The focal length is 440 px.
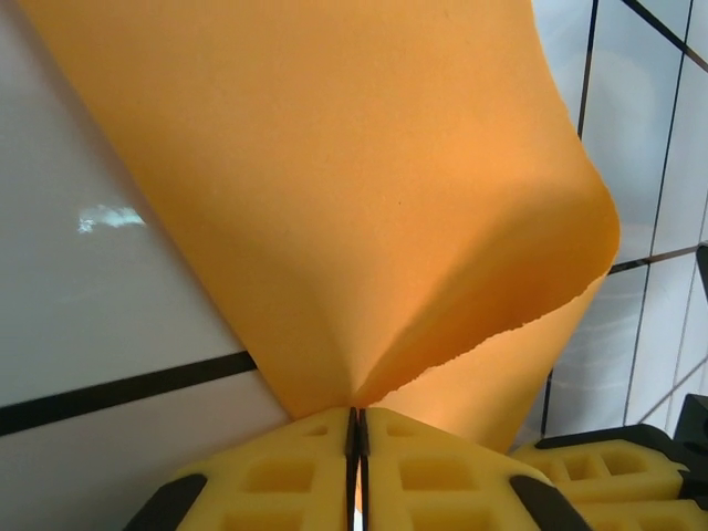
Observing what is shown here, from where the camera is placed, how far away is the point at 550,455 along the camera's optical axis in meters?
0.138

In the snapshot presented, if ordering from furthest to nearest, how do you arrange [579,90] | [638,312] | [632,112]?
[638,312] → [632,112] → [579,90]

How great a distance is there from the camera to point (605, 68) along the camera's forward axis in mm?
152

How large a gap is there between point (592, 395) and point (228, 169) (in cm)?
19.5

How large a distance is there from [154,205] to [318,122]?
3.2 centimetres

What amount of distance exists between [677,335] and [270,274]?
31.2 centimetres

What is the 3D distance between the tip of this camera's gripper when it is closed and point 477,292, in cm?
4.7

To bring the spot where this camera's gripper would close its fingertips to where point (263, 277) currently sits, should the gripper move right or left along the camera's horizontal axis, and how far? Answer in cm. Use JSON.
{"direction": "left", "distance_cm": 1.7}

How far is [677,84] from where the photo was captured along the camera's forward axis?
20.5 centimetres

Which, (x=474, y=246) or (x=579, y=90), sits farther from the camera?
(x=579, y=90)

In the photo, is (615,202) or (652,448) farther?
(615,202)

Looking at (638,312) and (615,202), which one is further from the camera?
(638,312)

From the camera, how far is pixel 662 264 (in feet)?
0.776

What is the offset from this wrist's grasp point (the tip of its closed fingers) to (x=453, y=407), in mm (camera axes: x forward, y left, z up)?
(20, -25, -2)

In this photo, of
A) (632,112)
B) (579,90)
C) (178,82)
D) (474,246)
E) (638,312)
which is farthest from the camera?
(638,312)

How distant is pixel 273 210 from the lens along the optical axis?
0.076 meters

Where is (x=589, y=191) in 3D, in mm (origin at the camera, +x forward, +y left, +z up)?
(138, -75, 24)

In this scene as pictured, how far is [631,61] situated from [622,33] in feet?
0.046

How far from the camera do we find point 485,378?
0.119m

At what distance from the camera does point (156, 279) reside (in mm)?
65

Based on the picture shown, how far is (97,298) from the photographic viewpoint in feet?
0.198

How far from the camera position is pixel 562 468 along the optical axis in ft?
0.432

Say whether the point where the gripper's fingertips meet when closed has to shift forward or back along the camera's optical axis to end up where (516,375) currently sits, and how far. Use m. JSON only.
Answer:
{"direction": "forward", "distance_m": 0.034}

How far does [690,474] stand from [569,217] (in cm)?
7.7

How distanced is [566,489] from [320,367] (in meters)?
0.086

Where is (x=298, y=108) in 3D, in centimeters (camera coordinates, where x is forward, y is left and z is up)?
(7.6, 0.9, 2.8)

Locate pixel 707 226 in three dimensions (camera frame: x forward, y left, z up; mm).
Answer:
(290, -238, 28)
